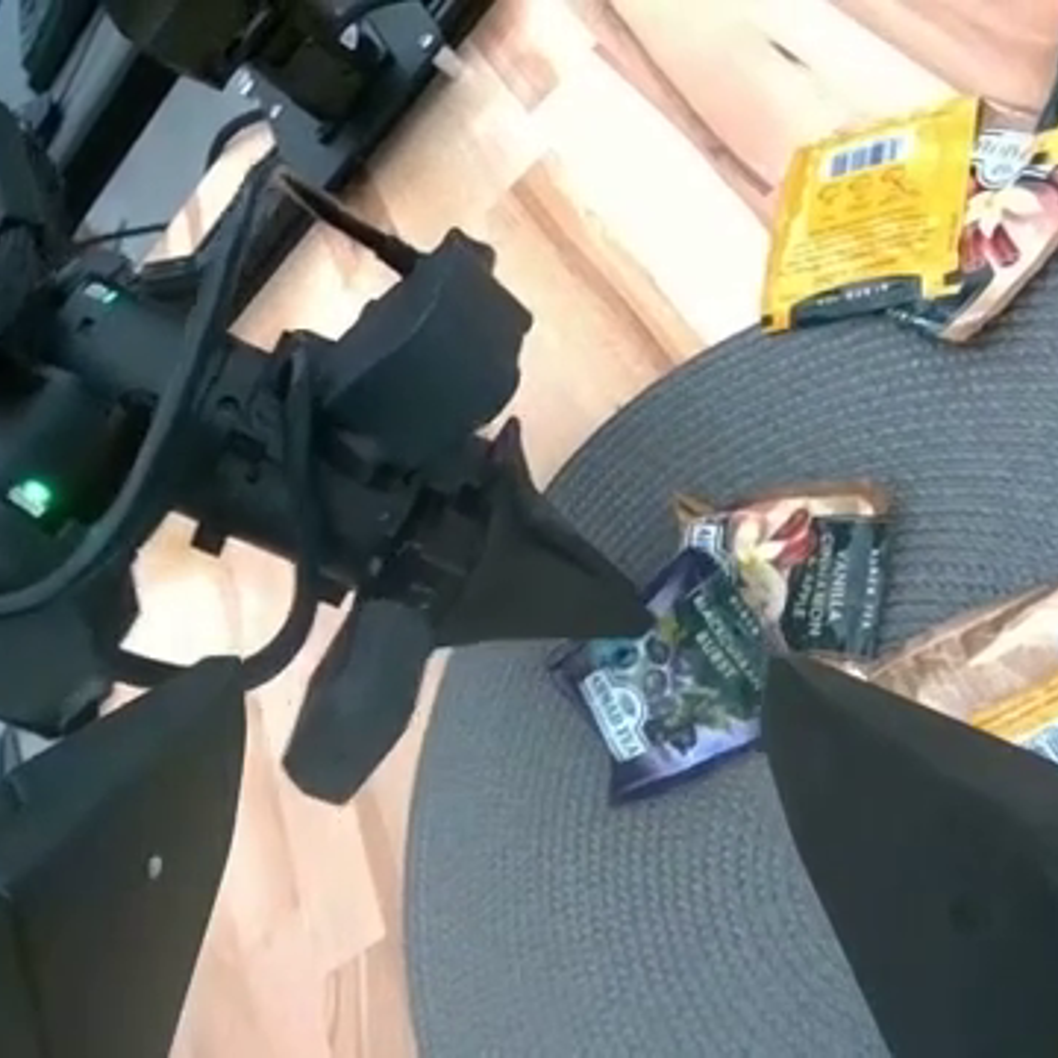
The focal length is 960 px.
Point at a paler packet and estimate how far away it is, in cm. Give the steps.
Position in the image: (1035, 195)
Edges: (961, 338), (1043, 153)
Size in pixels = sqrt((1043 - 961)**2 + (338 - 153)**2) = 202 px
Real size ~ 6.0 cm
Distance from the camera = focal length * real size / size in pixels = 960 * 6.0 / 202 = 28.5 cm
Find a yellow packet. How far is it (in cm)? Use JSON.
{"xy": [874, 201], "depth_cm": 31.3}
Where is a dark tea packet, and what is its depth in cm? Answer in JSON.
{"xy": [671, 686], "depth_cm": 31.7}
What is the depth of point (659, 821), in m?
0.308
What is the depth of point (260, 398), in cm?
26.5
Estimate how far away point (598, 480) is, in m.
0.369
